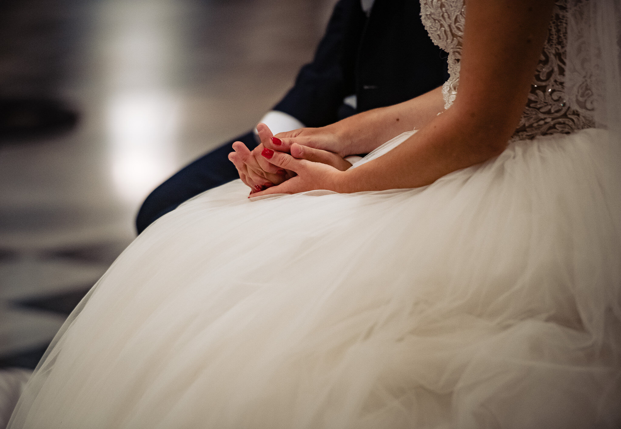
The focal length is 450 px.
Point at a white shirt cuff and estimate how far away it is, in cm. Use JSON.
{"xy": [280, 122], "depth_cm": 64.3}
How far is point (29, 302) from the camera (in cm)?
72.5
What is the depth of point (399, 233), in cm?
31.4
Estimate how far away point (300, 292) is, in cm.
29.9
